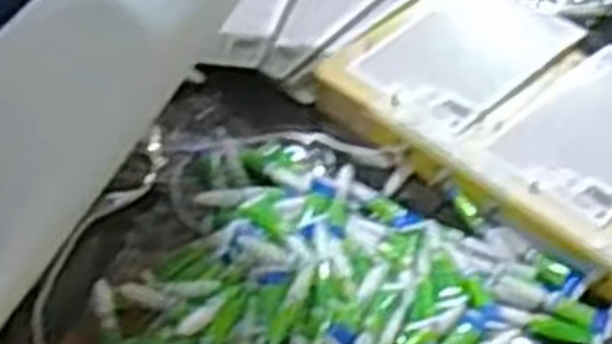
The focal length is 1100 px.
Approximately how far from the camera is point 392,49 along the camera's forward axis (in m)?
0.88

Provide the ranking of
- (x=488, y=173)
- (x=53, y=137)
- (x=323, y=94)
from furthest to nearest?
(x=323, y=94) → (x=488, y=173) → (x=53, y=137)

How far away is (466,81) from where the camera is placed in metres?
0.85

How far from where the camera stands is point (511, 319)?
71.2cm

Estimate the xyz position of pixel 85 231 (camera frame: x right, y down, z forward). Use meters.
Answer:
(-0.154, 0.043, 0.798)

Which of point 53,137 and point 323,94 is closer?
point 53,137

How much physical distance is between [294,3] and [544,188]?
0.30 meters

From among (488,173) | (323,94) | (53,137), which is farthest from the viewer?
(323,94)

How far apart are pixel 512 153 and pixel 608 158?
7.0 cm

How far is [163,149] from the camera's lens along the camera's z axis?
2.823 feet

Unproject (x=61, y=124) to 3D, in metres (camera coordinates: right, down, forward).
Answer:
(-0.133, -0.026, 0.627)

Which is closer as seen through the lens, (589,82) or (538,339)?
(538,339)

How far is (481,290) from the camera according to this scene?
2.389 ft

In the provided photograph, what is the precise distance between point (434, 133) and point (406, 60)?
0.09m

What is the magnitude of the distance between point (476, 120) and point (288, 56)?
0.584 feet

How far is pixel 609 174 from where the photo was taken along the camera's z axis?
766 mm

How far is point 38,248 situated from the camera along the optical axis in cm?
60.7

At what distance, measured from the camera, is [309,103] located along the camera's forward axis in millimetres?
899

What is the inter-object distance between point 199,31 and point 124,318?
7.64 inches

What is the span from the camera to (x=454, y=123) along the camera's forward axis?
2.676ft

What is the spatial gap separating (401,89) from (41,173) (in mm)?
320

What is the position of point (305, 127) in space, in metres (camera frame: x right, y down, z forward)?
(0.000, -0.036, 0.888)

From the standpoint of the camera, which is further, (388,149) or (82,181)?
(388,149)
